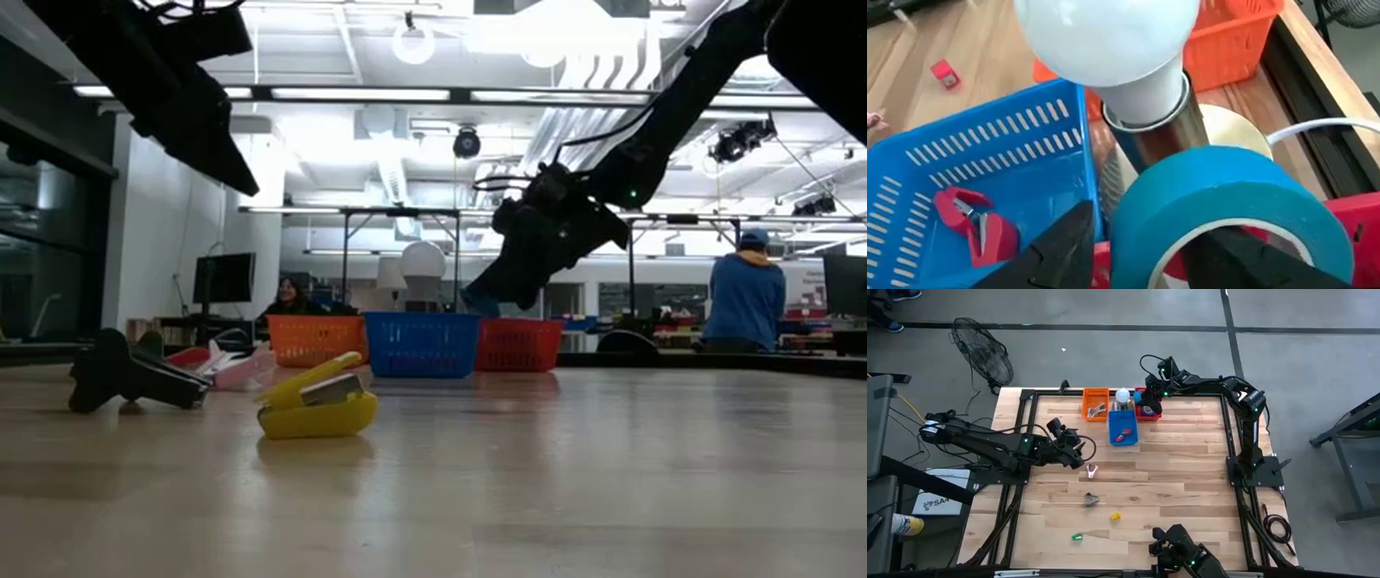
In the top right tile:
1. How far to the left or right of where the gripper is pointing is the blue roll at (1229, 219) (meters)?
0.018 meters to the right
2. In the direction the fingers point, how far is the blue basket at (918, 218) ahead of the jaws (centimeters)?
11.4 centimeters
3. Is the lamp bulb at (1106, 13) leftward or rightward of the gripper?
left
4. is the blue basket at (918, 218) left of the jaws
yep
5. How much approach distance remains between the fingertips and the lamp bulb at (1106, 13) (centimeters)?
0.6 centimeters
